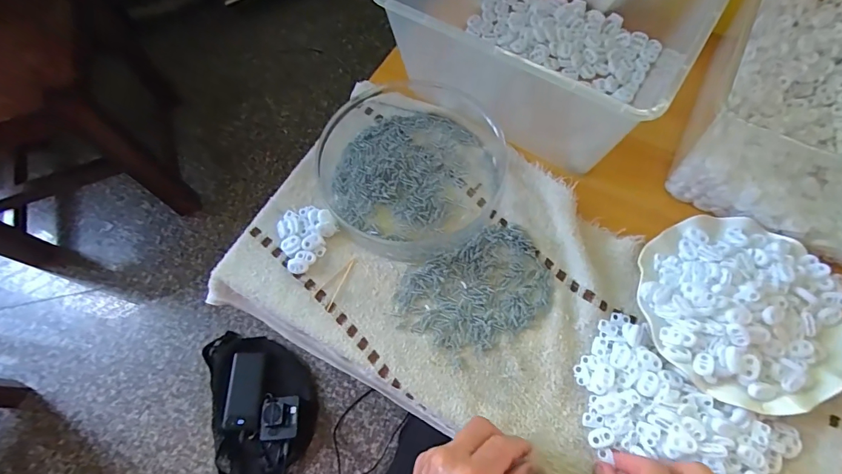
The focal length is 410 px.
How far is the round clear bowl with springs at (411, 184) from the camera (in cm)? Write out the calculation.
Edges: (317, 172), (505, 172)
Actual span ≈ 21.4 cm
Span in the image = 505 - 317 = 188 px
Depth = focal length · actual span / span in the image = 410 · 21.4 / 188 = 46.7 cm
